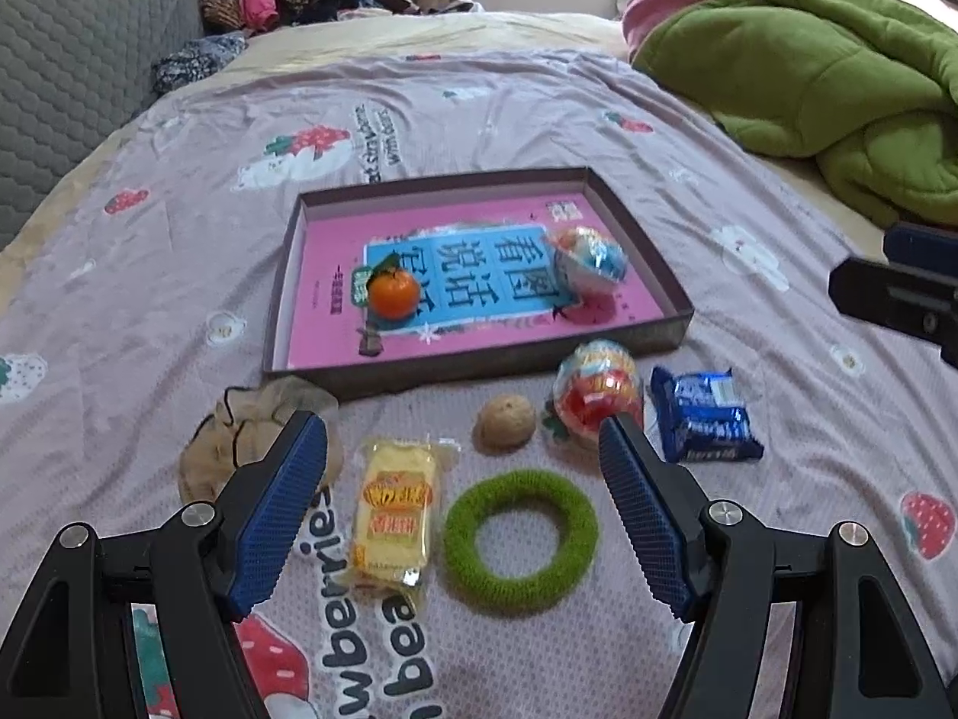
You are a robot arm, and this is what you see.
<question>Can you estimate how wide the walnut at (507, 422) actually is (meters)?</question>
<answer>The walnut at (507, 422): about 0.034 m.</answer>
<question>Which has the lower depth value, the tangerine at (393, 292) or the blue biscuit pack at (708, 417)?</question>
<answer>The blue biscuit pack.</answer>
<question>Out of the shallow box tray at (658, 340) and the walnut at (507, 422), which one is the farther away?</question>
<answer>That's the shallow box tray.</answer>
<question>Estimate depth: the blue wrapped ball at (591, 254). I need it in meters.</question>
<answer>I'd estimate 0.331 m.</answer>
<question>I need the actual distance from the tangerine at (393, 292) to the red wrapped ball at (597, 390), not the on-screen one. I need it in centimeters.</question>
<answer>~16.4 cm</answer>
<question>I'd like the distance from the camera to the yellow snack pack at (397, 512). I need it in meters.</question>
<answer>It's 0.213 m away.</answer>
